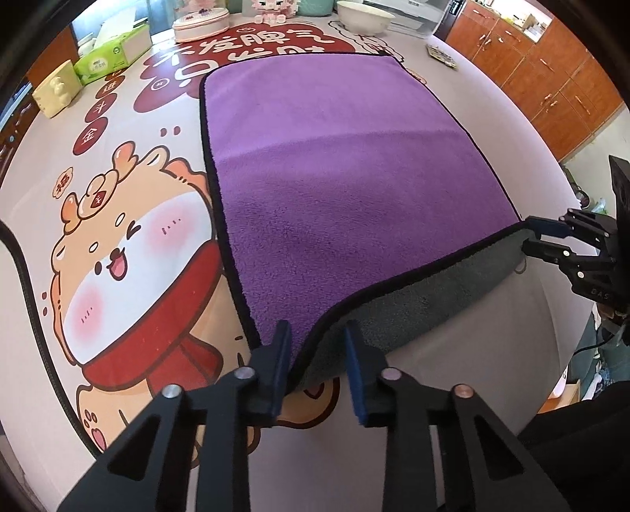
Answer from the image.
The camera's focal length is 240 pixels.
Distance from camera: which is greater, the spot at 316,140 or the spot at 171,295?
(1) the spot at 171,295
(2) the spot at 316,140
2

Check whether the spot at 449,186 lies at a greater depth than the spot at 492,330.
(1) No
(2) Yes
2

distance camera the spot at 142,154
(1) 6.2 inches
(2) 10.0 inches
1

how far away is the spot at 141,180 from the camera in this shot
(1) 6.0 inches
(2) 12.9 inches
1

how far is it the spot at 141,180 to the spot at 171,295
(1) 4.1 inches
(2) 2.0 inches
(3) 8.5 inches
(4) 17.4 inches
1

